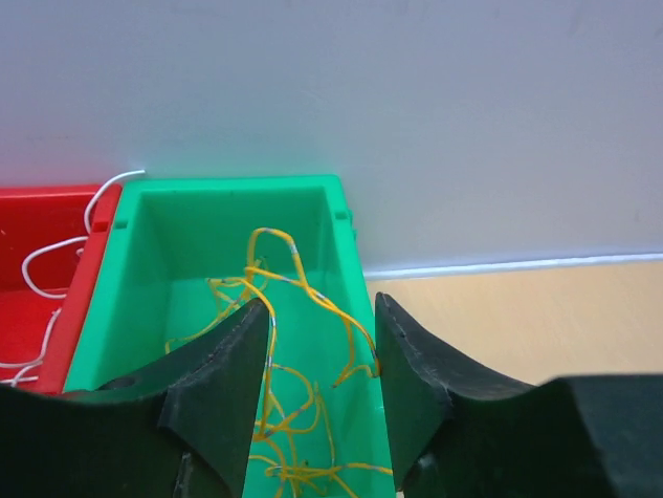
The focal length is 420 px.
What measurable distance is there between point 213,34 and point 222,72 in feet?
0.057

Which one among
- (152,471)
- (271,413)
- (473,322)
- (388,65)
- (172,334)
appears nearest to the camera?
(152,471)

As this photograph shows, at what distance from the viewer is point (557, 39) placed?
200mm

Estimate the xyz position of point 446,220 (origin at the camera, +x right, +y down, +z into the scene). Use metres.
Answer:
(0.078, -0.019, 0.281)

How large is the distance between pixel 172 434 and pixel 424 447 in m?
0.042

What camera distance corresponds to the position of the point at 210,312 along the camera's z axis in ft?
0.857

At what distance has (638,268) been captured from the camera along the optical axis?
314 millimetres

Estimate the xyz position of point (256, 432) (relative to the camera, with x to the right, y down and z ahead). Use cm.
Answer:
(-3.9, 9.5, 21.4)

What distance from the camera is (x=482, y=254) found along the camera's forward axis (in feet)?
1.013

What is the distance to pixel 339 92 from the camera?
207 millimetres

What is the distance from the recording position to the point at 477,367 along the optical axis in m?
0.083

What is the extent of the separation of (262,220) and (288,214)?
0.016m

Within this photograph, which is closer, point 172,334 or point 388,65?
point 388,65

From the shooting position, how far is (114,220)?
20.7 centimetres

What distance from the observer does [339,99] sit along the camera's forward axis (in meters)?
0.210

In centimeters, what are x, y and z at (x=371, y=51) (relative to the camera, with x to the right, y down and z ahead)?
(1.9, -9.3, 19.4)

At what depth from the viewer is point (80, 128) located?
20.4 cm

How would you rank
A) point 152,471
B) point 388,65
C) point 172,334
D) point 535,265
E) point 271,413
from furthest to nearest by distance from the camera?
point 535,265 > point 172,334 > point 271,413 > point 388,65 > point 152,471

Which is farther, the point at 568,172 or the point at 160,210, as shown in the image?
the point at 568,172

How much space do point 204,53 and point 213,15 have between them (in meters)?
0.017

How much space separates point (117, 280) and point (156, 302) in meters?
0.053

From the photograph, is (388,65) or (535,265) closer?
(388,65)

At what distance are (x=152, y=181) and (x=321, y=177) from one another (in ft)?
0.305
